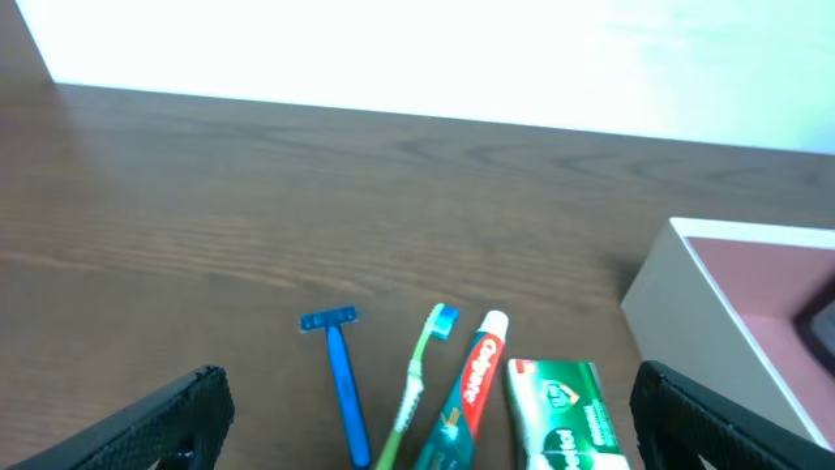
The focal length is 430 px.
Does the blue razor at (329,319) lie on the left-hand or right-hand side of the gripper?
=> left
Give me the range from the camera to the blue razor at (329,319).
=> roughly 0.302 m
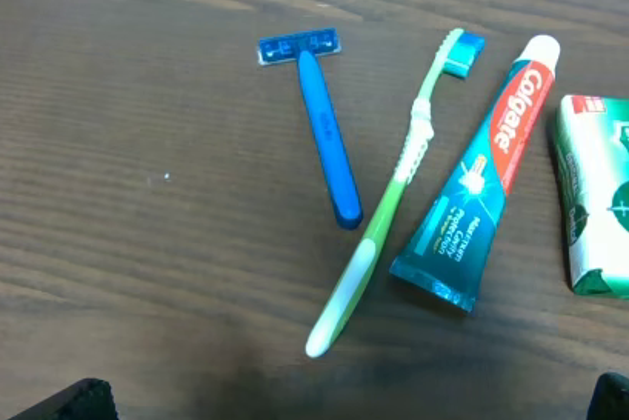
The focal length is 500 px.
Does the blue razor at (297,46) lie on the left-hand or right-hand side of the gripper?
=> left
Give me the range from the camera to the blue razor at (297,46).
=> roughly 0.254 m
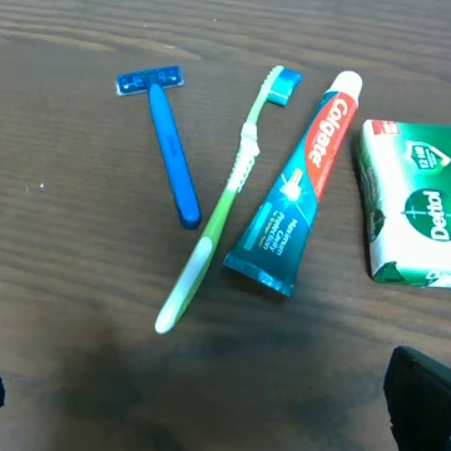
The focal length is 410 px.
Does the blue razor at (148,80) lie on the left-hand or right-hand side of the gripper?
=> left
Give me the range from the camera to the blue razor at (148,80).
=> roughly 0.254 m
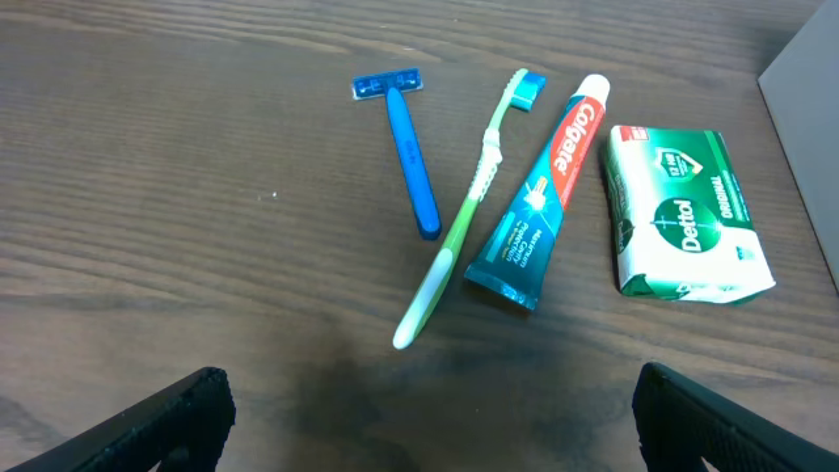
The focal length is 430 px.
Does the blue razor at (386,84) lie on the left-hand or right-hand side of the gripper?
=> left
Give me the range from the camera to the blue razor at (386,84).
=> roughly 0.254 m
